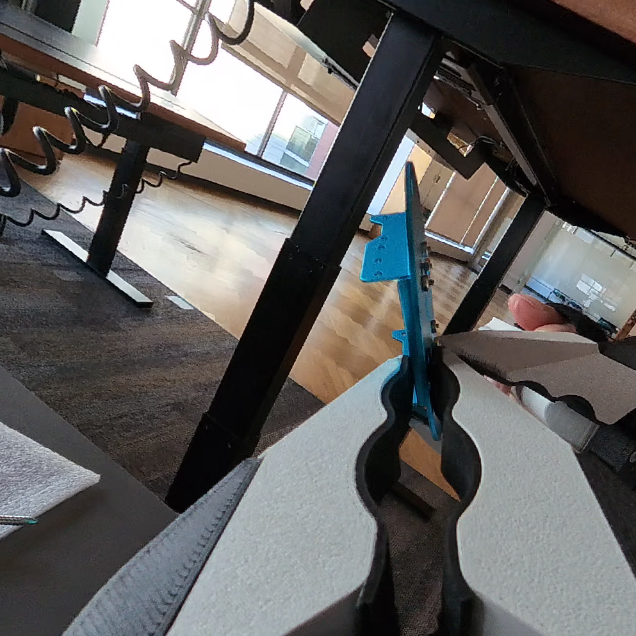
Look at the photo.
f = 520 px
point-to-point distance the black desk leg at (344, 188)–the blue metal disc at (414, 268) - 58 centimetres
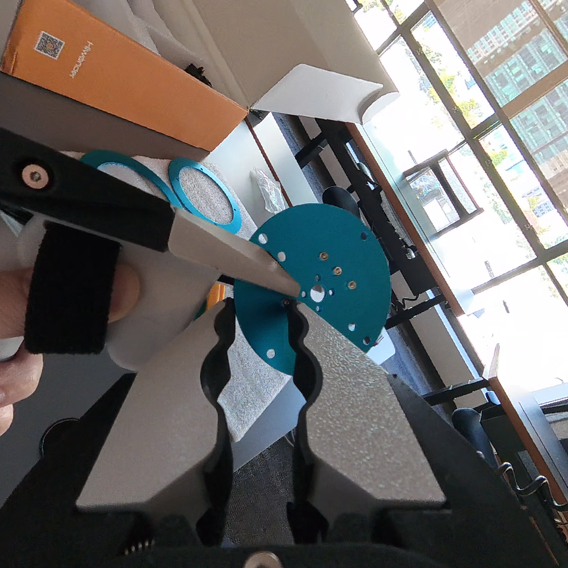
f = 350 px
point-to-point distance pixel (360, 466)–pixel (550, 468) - 156 centimetres
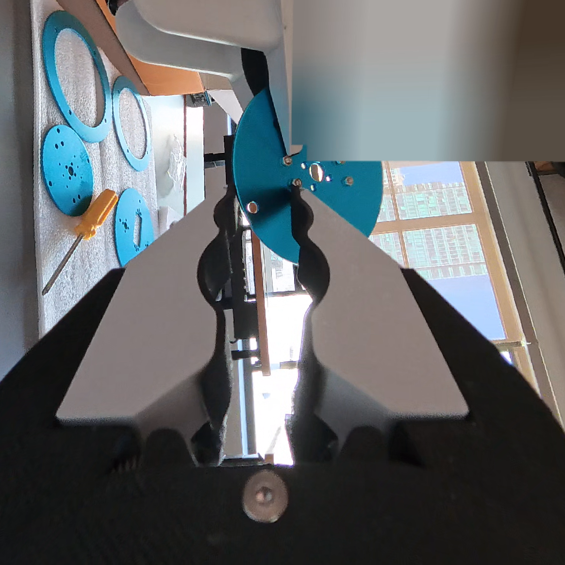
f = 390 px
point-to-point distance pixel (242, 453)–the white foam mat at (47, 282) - 340 centimetres
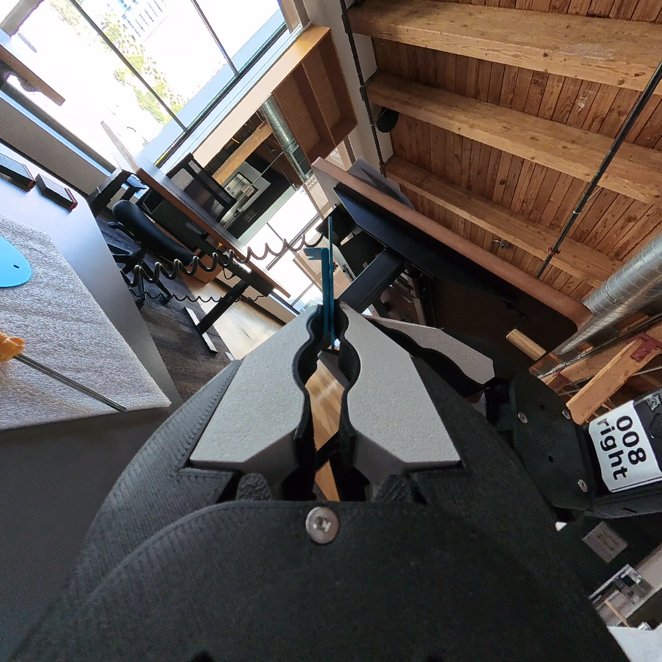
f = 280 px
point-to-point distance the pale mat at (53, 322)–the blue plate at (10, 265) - 7 centimetres
